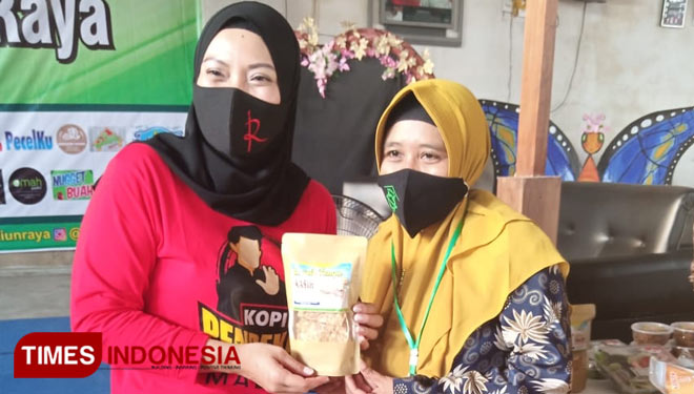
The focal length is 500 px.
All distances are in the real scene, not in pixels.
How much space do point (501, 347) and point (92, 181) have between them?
325 centimetres

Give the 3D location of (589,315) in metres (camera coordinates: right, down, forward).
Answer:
(0.63, 0.31, 1.30)

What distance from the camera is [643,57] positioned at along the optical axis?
4.25 m

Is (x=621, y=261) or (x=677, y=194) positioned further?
(x=677, y=194)

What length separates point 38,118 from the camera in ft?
10.9

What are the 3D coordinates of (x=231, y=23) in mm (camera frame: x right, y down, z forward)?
(-236, -356, 1028)

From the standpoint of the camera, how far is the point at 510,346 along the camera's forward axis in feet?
3.27

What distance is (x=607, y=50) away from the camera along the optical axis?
4188 millimetres

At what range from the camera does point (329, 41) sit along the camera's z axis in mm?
3564

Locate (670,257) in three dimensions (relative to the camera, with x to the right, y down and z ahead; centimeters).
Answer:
(142, 27, 220)

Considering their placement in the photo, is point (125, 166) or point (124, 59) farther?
point (124, 59)

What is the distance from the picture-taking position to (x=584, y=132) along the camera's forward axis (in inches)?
167

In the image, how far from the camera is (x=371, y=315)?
1010mm

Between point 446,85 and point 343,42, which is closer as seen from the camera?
point 446,85

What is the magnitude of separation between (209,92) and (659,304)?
2.08 metres

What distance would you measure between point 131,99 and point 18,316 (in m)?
1.58

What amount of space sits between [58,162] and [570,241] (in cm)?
343

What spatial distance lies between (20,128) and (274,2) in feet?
6.22

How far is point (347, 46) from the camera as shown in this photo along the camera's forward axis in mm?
3227

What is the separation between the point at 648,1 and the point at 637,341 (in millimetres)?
3811

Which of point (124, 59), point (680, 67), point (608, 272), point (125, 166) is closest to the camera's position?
point (125, 166)

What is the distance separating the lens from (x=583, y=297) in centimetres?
204

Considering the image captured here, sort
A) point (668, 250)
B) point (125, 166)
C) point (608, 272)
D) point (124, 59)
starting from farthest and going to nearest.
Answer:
point (124, 59)
point (668, 250)
point (608, 272)
point (125, 166)
